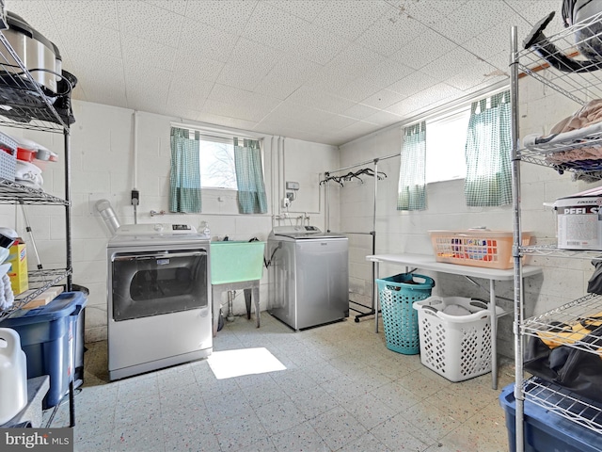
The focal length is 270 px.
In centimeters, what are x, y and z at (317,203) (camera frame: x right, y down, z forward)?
(23, -31, 379)

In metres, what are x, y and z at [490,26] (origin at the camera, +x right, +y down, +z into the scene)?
(1.09, -1.14, 1.57)

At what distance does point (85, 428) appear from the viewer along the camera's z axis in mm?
1455

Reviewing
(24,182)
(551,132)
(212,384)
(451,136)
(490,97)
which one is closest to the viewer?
(551,132)

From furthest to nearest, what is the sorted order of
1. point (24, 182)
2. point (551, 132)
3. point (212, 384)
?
point (212, 384), point (24, 182), point (551, 132)

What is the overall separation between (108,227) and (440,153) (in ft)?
10.8

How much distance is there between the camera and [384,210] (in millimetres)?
3254

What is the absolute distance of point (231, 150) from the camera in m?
3.29

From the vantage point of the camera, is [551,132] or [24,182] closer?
[551,132]

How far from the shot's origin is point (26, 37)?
3.57 feet

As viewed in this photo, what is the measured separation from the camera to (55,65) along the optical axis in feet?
3.98

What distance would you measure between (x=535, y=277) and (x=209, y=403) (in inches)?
94.7

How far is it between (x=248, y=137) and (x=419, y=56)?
2047mm

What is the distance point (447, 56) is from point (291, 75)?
42.9 inches

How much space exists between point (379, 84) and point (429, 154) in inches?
39.7

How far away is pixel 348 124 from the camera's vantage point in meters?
3.13

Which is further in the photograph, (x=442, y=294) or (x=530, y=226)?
(x=442, y=294)

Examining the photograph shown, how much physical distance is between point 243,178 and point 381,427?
264 cm

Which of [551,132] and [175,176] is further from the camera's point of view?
[175,176]

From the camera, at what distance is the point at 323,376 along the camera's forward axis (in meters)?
1.95

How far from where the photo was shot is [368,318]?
121 inches

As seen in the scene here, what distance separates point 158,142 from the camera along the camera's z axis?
9.21ft

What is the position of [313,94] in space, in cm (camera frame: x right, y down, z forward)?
(11, -115, 240)
